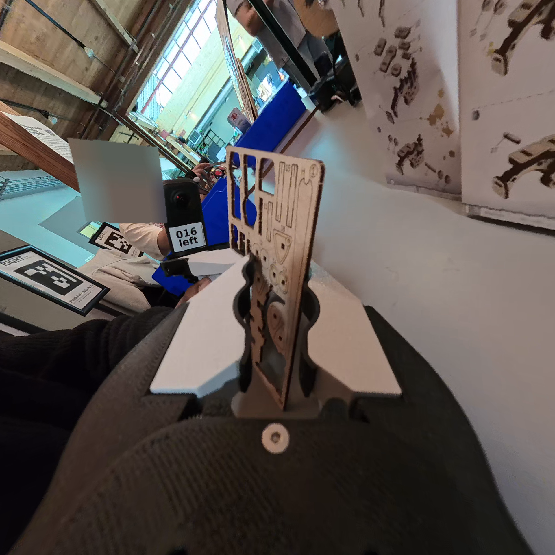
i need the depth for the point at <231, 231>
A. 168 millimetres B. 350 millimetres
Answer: A
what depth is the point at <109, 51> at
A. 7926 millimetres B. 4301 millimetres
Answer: B
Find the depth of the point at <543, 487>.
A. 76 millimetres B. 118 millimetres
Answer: A
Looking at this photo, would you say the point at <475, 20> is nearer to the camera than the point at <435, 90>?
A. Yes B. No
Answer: A
